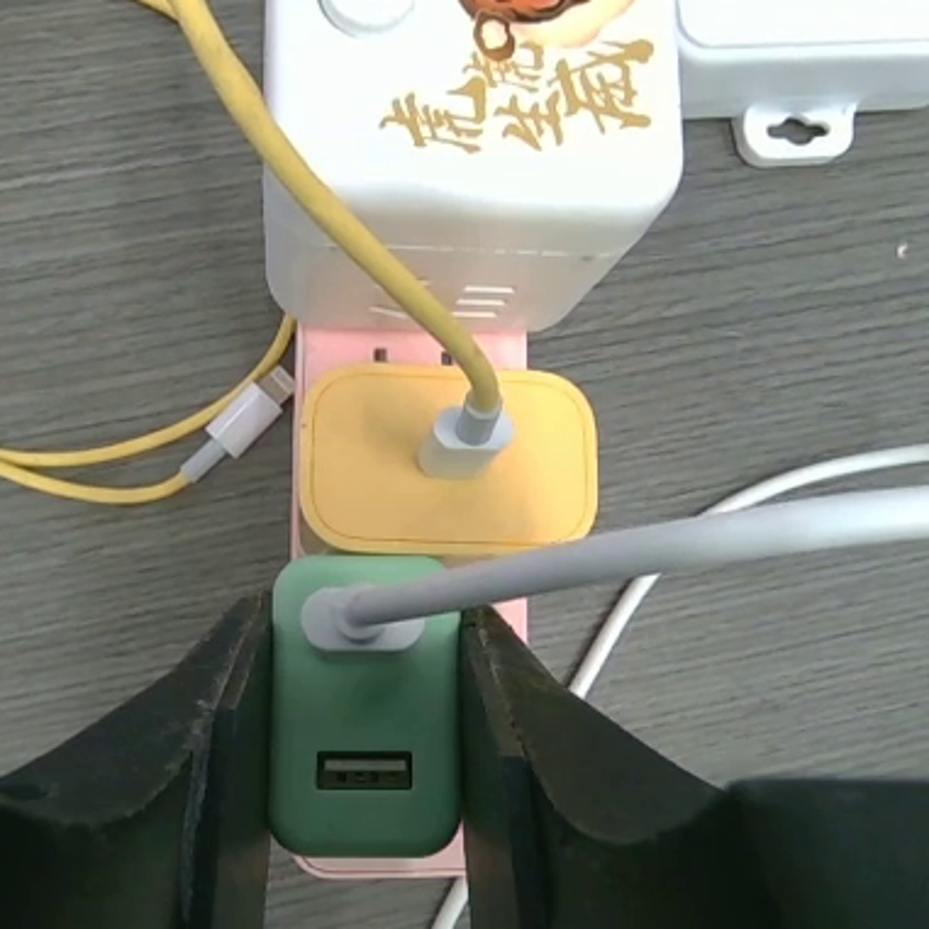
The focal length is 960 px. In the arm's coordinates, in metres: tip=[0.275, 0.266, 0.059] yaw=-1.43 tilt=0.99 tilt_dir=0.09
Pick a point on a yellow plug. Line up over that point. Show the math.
Yellow plug: at (366, 493)
Going straight down, the gripper lands at: (371, 631)
Offset right in the picture ≈ -0.002 m
Offset up in the picture ≈ 0.020 m
Picture right, in the arm's axes = (cos(yaw), sin(yaw)) = (cos(-1.43), sin(-1.43)) = (0.140, -0.990)
Picture up, in the arm's axes = (-sin(yaw), cos(yaw)) = (0.990, 0.140)
Move = offset right · picture right + offset up · picture up = -0.002 · (0.140, -0.990) + 0.020 · (0.990, 0.140) = (0.020, 0.005) m
Target = tip + move = (0.275, 0.266) + (0.020, 0.005) = (0.295, 0.271) m
Length of the move = √(0.020² + 0.005²) = 0.021 m
Already lined up (within 0.02 m)? 0.021 ≥ 0.02, so no
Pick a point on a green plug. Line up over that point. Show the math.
Green plug: at (366, 742)
Going straight down, the gripper lands at: (371, 631)
Offset right in the picture ≈ -0.002 m
Offset up in the picture ≈ -0.014 m
Picture right, in the arm's axes = (cos(yaw), sin(yaw)) = (cos(-1.43), sin(-1.43)) = (0.140, -0.990)
Picture up, in the arm's axes = (-sin(yaw), cos(yaw)) = (0.990, 0.140)
Move = offset right · picture right + offset up · picture up = -0.002 · (0.140, -0.990) + (-0.014) · (0.990, 0.140) = (-0.014, 0.000) m
Target = tip + move = (0.275, 0.266) + (-0.014, 0.000) = (0.261, 0.266) m
Length of the move = √((-0.014)² + 0.000²) = 0.014 m
Already lined up (within 0.02 m)? 0.014 < 0.02, so yes
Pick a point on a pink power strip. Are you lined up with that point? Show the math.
Pink power strip: at (323, 347)
Going straight down, the gripper lands at: (371, 631)
Offset right in the picture ≈ -0.008 m
Offset up in the picture ≈ 0.052 m
Picture right, in the arm's axes = (cos(yaw), sin(yaw)) = (cos(-1.43), sin(-1.43)) = (0.140, -0.990)
Picture up, in the arm's axes = (-sin(yaw), cos(yaw)) = (0.990, 0.140)
Move = offset right · picture right + offset up · picture up = -0.008 · (0.140, -0.990) + 0.052 · (0.990, 0.140) = (0.050, 0.015) m
Target = tip + move = (0.275, 0.266) + (0.050, 0.015) = (0.325, 0.281) m
Length of the move = √(0.050² + 0.015²) = 0.052 m
Lined up (within 0.02 m)? 0.052 ≥ 0.02, so no
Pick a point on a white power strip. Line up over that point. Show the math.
White power strip: at (805, 28)
Going straight down, the gripper lands at: (371, 631)
Offset right in the picture ≈ 0.088 m
Offset up in the picture ≈ 0.123 m
Picture right, in the arm's axes = (cos(yaw), sin(yaw)) = (cos(-1.43), sin(-1.43)) = (0.140, -0.990)
Picture up, in the arm's axes = (-sin(yaw), cos(yaw)) = (0.990, 0.140)
Move = offset right · picture right + offset up · picture up = 0.088 · (0.140, -0.990) + 0.123 · (0.990, 0.140) = (0.134, -0.070) m
Target = tip + move = (0.275, 0.266) + (0.134, -0.070) = (0.409, 0.196) m
Length of the move = √(0.134² + (-0.070)²) = 0.151 m
Already lined up (within 0.02 m)? 0.151 ≥ 0.02, so no
